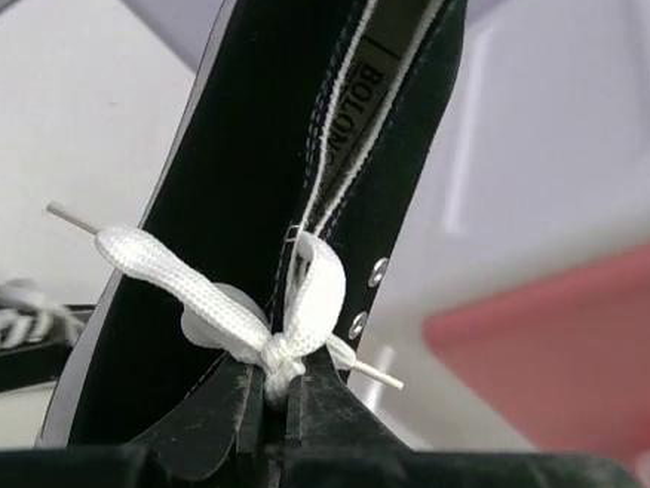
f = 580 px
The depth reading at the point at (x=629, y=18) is 402 mm.
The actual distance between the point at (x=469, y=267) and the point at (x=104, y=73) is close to 459 mm.
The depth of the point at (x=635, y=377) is 315 mm.
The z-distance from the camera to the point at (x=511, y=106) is 445 mm.
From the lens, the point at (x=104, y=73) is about 614 mm away.
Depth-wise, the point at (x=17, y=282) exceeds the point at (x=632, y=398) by 143 mm.
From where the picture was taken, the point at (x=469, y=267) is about 345 mm away.
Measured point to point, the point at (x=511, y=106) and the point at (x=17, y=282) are 418 mm apart.
